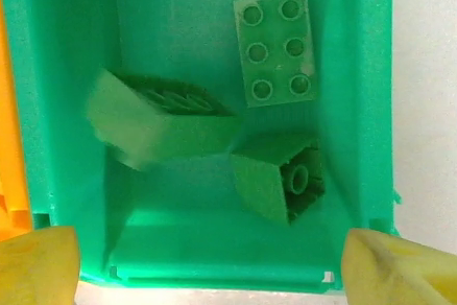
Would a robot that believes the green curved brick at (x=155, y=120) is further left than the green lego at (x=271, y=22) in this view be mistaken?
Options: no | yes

no

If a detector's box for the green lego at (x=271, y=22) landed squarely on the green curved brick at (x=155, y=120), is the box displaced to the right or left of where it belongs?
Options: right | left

left

